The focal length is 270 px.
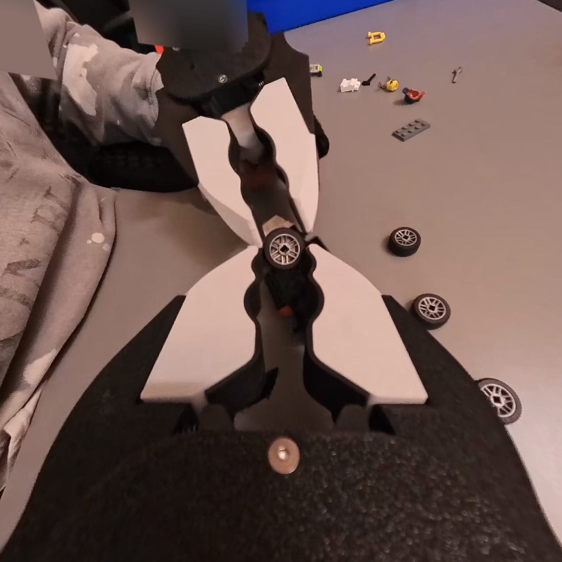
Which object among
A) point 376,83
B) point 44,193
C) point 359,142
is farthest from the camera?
point 376,83

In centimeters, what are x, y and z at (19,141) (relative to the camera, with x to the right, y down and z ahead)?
(-20.6, -11.1, 20.8)

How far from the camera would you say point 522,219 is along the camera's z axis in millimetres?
188

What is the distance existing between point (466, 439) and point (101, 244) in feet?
0.905

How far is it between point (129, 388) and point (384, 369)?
6.3 centimetres

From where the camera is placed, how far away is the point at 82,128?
0.292 m

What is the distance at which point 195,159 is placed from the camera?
0.516 ft

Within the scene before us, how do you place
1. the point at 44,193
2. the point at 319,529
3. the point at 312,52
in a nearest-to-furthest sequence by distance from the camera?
the point at 319,529, the point at 44,193, the point at 312,52

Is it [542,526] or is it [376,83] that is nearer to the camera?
[542,526]

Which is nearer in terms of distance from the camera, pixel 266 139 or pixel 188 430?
pixel 188 430

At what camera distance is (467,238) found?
0.622 ft

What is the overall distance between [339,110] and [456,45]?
0.605 feet

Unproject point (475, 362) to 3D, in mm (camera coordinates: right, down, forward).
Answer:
(109, 45, 152)

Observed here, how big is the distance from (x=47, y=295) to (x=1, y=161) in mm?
102

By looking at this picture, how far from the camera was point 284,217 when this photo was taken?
0.234 m

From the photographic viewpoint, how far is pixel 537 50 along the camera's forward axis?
0.282 m

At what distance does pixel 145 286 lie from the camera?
22.9 cm

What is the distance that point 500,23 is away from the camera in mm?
325

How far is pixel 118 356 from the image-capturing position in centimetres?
7.4

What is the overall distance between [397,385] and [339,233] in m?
0.163

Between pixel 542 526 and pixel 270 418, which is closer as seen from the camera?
pixel 542 526

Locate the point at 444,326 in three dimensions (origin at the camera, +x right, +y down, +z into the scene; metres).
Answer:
(0.100, 0.027, 0.165)

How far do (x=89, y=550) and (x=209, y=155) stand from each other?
162 mm
